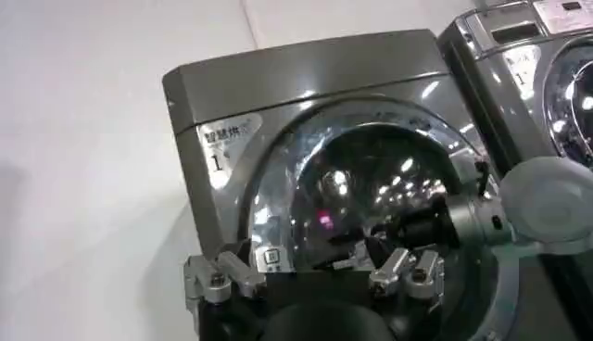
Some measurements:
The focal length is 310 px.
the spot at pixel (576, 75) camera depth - 78.8 cm
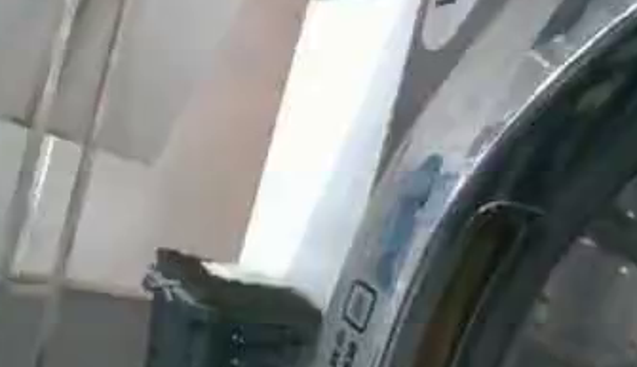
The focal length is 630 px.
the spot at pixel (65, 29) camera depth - 124.6 cm
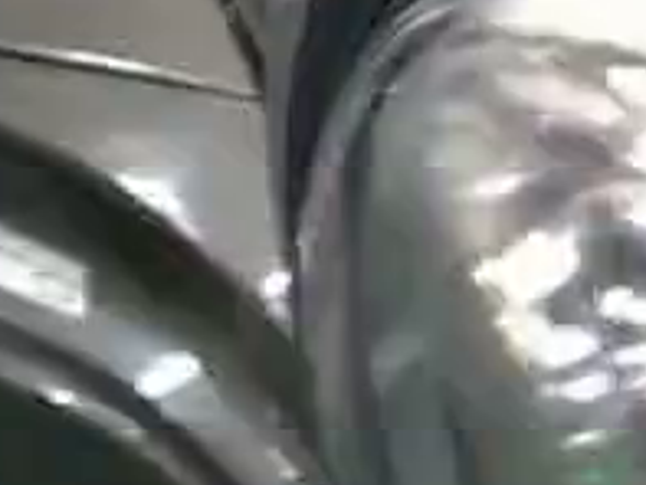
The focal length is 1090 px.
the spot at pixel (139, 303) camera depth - 44.9 cm
